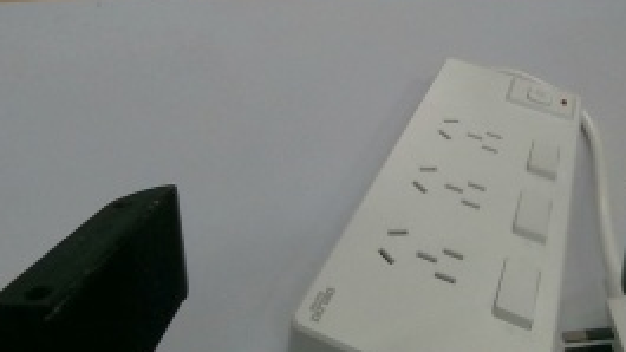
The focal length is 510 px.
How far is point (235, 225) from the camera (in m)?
0.232
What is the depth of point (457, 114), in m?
0.275
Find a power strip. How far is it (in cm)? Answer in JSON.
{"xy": [424, 324], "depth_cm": 17.5}
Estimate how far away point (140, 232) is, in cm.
8.3
